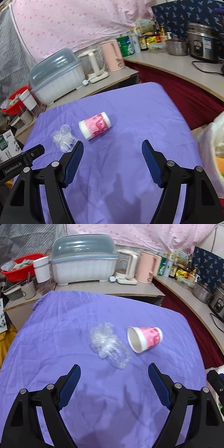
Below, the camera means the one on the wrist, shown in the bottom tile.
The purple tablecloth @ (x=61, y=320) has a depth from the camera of 12.3in.
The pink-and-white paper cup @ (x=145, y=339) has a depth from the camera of 10.0in.
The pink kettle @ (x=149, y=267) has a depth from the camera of 23.4in.
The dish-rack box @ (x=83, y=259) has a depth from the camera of 16.9in.
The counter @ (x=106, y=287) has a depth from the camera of 21.9in.
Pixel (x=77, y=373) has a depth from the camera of 4.0in.
